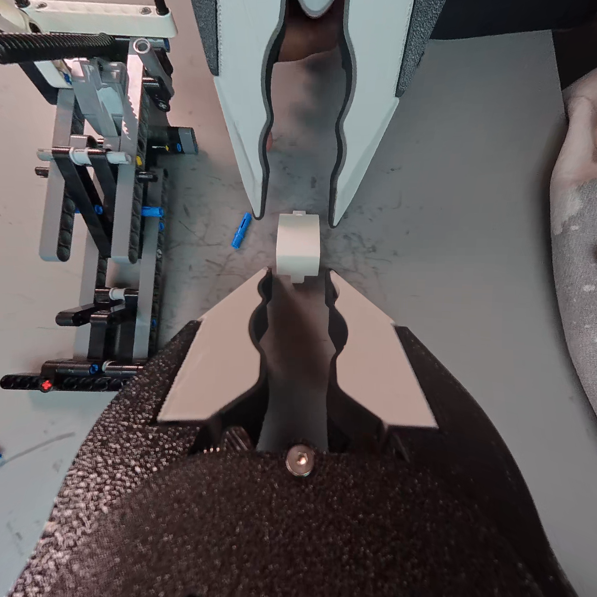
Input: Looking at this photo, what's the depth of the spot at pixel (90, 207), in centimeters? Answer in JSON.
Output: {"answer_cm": 12.6}
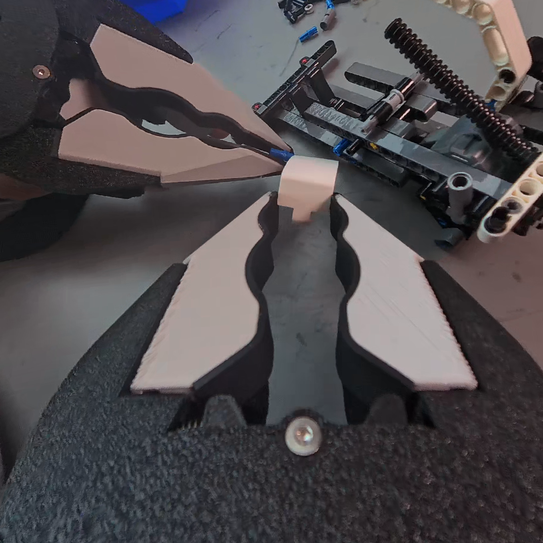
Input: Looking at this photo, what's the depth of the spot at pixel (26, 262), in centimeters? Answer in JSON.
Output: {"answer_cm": 28.5}
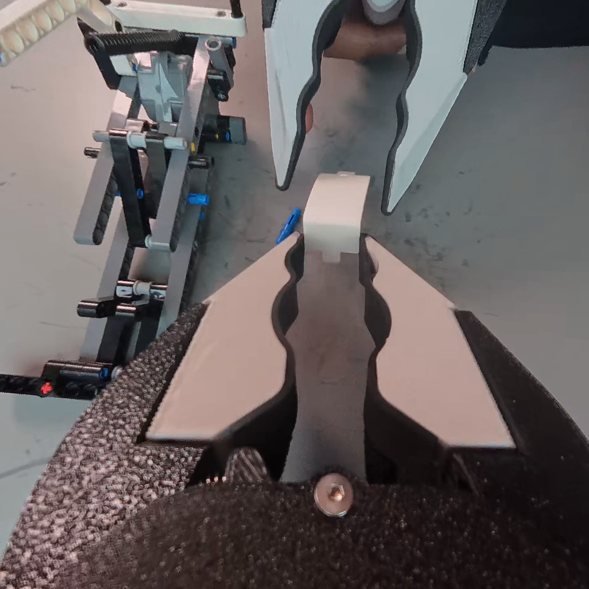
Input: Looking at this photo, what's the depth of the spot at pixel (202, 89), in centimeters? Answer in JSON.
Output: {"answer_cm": 16.4}
